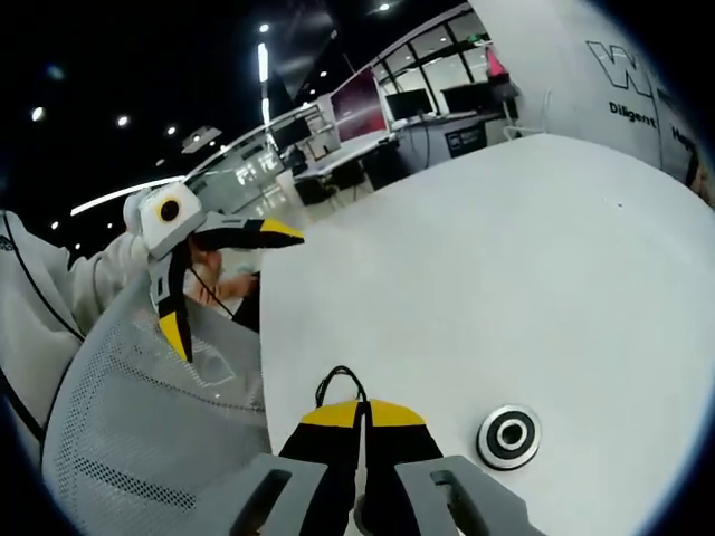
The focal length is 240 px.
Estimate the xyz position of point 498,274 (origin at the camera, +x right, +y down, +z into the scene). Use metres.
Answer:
(0.143, -0.010, 0.216)

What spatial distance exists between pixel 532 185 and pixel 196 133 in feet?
16.061

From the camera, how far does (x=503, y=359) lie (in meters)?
0.152

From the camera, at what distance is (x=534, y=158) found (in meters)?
0.426

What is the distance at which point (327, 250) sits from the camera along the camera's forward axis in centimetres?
40.2

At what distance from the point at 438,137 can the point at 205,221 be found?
2.054m

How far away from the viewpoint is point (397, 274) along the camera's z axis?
11.03 inches

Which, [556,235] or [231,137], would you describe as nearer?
[556,235]

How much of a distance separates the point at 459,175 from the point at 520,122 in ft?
6.819

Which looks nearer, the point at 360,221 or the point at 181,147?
the point at 360,221

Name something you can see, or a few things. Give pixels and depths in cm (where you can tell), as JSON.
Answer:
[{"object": "black ring", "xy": [336, 383]}, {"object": "wheel", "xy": [511, 437], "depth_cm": 9.4}]

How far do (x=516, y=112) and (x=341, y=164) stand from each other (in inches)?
87.79

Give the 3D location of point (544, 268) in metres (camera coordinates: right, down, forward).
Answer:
(0.193, -0.016, 0.193)

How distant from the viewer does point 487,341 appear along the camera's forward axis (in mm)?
169

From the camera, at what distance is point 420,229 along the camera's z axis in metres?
0.340

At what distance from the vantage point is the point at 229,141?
3.959 metres

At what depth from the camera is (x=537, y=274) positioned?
19.3 cm

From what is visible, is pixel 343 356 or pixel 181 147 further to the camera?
pixel 181 147
